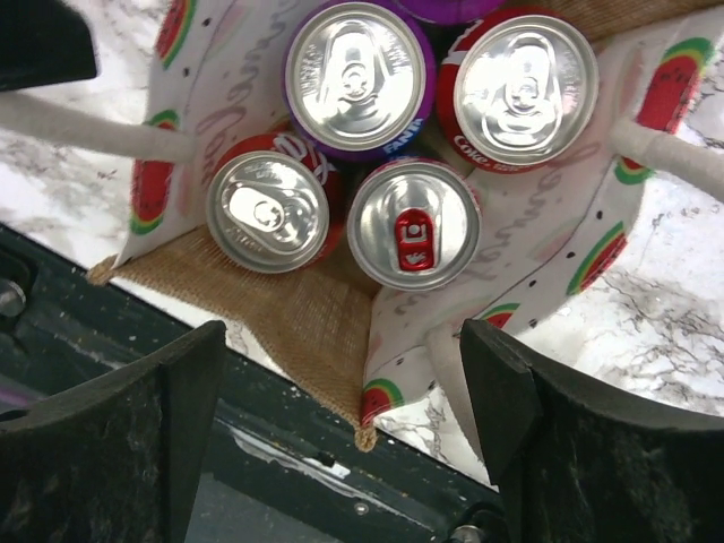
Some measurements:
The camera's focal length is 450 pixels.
How far is the red Coke at pixel x=523, y=84 from me, looking through this camera? -> Approximately 0.168 m.
How far is pixel x=680, y=163 from me, looking through this camera? -> Approximately 0.128 m.
How far is pixel x=378, y=348 from me, looking through this camera? -> Approximately 0.224 m.
How far is pixel x=326, y=506 from me, looking through this camera? -> Approximately 0.395 m.
How far is pixel x=48, y=263 from me, looking through this camera? -> Approximately 0.336 m.
How far is pixel x=336, y=525 from me, looking through this camera? -> Approximately 0.402 m.
